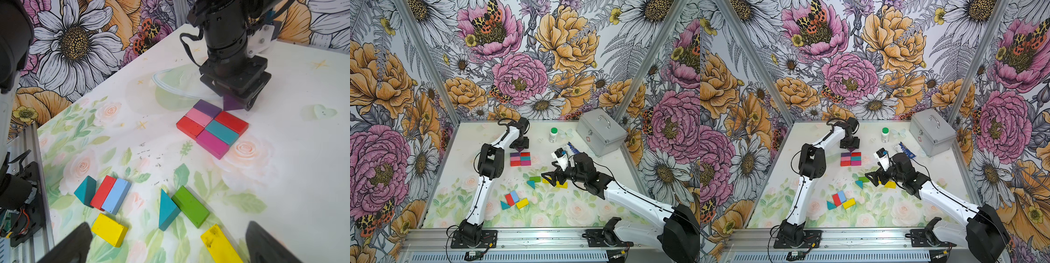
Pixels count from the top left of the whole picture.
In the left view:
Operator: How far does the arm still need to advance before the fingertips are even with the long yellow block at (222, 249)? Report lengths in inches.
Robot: Roughly 2.5 in.
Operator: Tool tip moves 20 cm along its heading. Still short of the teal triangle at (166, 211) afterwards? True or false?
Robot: False.
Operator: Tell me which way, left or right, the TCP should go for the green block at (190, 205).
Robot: Right.
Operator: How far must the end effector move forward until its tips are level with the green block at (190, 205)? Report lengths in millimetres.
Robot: Roughly 118 mm.
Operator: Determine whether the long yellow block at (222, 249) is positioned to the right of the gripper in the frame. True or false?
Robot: True.
